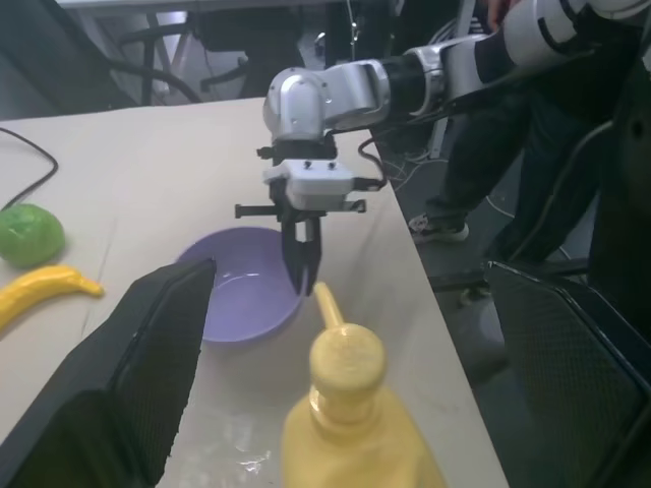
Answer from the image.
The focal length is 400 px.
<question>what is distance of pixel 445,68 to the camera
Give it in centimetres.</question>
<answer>Maybe 40.0 centimetres.</answer>
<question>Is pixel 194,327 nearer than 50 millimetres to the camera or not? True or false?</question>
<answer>False</answer>
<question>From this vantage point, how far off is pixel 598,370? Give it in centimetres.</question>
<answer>6.3 centimetres or so.</answer>
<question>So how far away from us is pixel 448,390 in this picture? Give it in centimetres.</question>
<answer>It's roughly 35.7 centimetres from the lens.</answer>
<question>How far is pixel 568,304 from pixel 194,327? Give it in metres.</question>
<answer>Roughly 0.073 metres in a straight line.</answer>
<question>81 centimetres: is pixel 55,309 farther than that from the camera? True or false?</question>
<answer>False</answer>
